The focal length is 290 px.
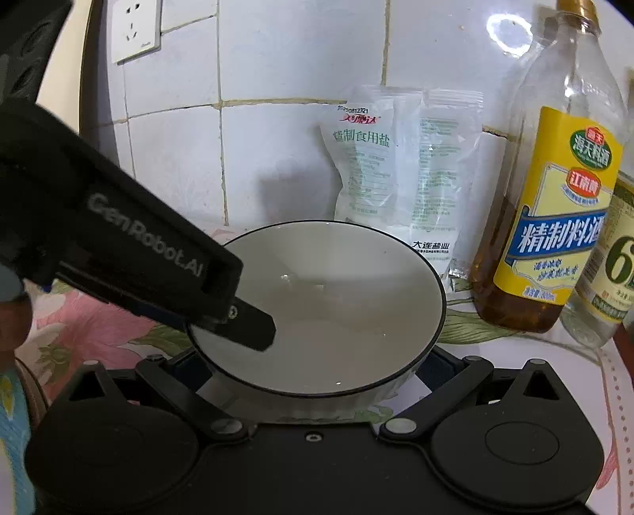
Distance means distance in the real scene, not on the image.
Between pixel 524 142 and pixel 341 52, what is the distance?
16.0cm

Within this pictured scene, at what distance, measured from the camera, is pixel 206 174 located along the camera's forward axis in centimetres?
29.5

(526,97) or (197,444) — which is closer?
(197,444)

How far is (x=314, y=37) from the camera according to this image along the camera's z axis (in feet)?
0.608

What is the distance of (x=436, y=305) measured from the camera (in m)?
0.120

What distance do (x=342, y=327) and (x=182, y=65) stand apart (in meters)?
0.297

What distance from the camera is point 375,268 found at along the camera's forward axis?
0.164 meters

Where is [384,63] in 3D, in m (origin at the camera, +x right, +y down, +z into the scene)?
(0.056, -0.166, 0.183)

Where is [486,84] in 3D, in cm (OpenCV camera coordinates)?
(13.4, -14.7, 16.3)

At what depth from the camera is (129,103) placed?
26.9cm

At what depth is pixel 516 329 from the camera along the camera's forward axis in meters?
0.190

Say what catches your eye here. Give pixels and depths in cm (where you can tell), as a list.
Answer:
- bowl [337, 301]: 17.0 cm
- wall socket [135, 27]

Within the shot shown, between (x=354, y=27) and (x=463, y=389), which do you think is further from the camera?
(x=354, y=27)

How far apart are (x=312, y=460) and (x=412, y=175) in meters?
0.194

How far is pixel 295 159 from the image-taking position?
0.255 m

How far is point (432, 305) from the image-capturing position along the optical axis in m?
0.123

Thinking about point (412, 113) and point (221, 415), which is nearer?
point (221, 415)

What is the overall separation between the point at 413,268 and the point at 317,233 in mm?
62
